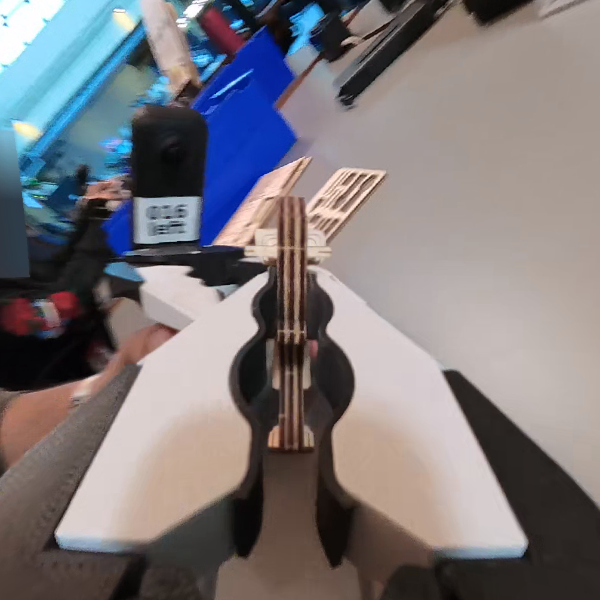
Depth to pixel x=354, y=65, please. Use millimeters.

595 mm

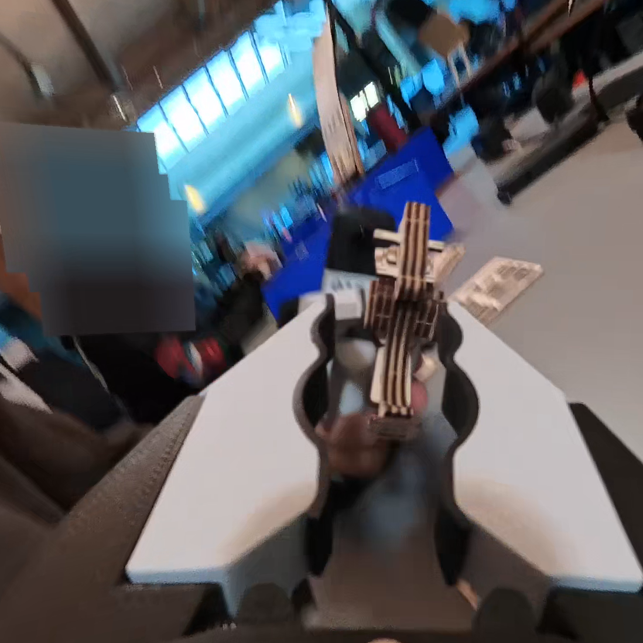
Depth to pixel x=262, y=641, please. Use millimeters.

52 mm

